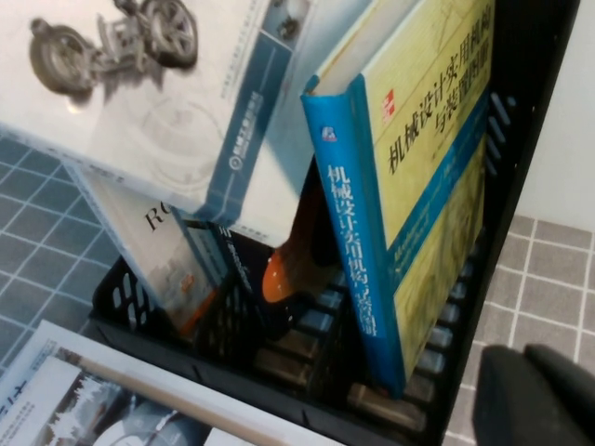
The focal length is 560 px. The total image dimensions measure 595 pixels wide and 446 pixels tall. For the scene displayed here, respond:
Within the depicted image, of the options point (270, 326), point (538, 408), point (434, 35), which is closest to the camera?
point (538, 408)

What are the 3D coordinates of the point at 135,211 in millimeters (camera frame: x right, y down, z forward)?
(-106, -16, 373)

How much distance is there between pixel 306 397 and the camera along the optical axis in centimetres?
34.4

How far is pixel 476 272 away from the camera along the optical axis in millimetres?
488

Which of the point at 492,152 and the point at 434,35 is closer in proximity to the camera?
the point at 434,35

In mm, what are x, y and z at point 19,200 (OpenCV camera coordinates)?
(-276, -35, 570)

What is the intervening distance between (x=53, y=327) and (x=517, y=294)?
0.374 meters

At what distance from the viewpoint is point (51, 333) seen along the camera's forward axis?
17.00 inches

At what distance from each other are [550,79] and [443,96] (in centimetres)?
5.8

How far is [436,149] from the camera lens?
0.342 metres

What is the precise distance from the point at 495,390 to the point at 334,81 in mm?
161

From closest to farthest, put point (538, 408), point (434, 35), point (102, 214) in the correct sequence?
point (538, 408) < point (434, 35) < point (102, 214)

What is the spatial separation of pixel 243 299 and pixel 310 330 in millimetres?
77

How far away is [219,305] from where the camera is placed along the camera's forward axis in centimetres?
38.8

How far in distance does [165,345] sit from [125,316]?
0.065m

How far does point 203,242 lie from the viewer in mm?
414

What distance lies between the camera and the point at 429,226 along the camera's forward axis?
0.373 metres

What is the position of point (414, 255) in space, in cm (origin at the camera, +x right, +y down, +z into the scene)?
(7.6, 1.3, 36.1)

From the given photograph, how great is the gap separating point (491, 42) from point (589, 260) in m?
0.223

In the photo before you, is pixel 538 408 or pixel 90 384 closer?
pixel 538 408

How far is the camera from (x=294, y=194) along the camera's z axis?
0.938 feet

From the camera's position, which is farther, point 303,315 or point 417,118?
point 303,315

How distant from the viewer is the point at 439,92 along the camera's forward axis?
320 millimetres
